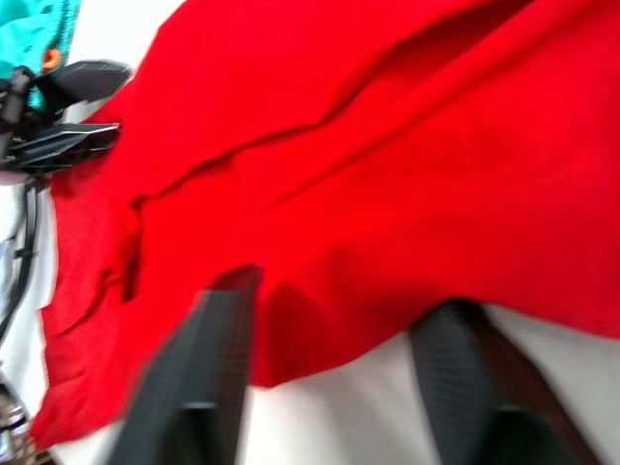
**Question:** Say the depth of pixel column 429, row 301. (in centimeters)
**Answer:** 6.9 centimeters

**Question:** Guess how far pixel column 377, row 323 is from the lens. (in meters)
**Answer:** 0.083 meters

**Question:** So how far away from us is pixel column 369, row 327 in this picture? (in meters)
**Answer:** 0.085 meters

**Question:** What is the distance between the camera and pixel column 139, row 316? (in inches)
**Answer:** 6.7 inches

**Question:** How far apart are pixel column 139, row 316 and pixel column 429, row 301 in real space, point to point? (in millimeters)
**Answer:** 143 millimeters

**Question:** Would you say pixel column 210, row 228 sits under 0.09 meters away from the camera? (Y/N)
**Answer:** N

